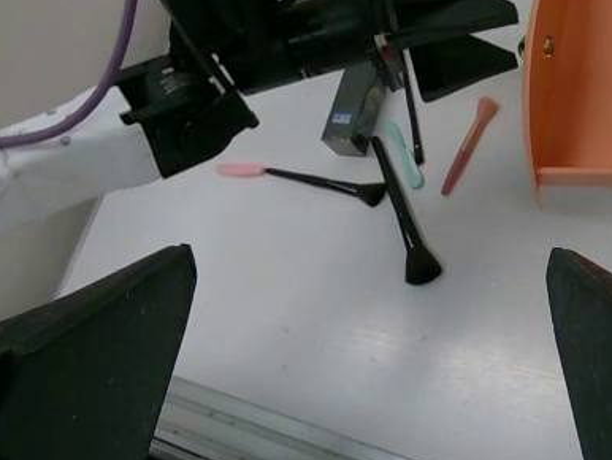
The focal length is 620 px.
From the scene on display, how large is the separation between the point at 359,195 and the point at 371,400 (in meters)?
0.220

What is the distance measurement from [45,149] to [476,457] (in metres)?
0.419

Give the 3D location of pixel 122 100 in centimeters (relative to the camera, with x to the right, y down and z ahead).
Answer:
(-12.2, -8.7, 43.2)

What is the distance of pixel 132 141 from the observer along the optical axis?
425 mm

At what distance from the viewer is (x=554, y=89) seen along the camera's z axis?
0.404 metres

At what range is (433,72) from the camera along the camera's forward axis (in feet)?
1.542

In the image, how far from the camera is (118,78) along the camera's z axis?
44.5cm

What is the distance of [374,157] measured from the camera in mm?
709

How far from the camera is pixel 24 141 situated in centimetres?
41.2

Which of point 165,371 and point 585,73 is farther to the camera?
point 585,73

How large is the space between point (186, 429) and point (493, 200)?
1.382ft

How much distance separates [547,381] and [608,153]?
0.235 meters

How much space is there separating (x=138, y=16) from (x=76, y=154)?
0.700 metres

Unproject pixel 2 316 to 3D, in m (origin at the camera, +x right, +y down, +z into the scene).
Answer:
(-0.412, 0.116, 0.924)

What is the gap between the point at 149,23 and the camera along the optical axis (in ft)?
3.398

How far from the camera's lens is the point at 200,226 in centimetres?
82.3

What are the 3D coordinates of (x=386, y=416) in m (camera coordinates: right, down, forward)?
(0.077, 0.176, 0.599)

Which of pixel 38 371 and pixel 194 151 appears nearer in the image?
pixel 38 371

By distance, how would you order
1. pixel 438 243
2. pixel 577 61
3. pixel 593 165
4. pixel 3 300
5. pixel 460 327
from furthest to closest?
pixel 3 300, pixel 438 243, pixel 460 327, pixel 577 61, pixel 593 165

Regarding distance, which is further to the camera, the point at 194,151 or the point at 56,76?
the point at 56,76

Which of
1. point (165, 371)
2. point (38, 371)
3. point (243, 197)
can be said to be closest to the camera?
point (38, 371)

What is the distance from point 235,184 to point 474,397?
0.409 metres

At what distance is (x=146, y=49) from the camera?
1.040 m
